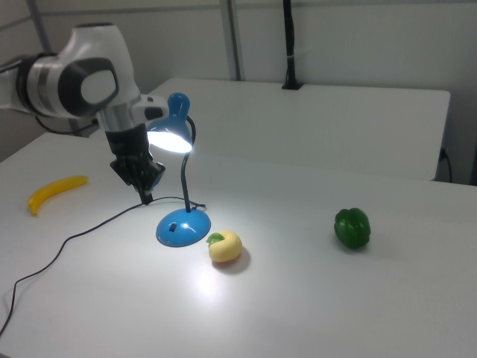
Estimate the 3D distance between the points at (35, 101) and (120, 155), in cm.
18.1
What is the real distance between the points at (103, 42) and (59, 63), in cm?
8.2
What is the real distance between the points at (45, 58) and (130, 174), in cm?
26.6
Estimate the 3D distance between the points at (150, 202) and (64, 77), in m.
0.329
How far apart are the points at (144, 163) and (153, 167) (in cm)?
1.8
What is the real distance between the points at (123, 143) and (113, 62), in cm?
15.0
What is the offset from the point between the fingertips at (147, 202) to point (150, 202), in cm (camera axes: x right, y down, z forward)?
0.7, -0.1, -1.2
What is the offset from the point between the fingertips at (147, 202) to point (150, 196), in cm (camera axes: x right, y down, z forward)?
0.8, -1.3, -1.8
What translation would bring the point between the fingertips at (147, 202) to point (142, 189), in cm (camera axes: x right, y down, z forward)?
-0.4, -2.7, -3.4
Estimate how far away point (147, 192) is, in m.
0.915
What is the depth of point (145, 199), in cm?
92.3
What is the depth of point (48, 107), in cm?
71.4
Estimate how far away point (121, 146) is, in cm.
83.5
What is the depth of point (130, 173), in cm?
89.3
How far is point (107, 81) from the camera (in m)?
0.730
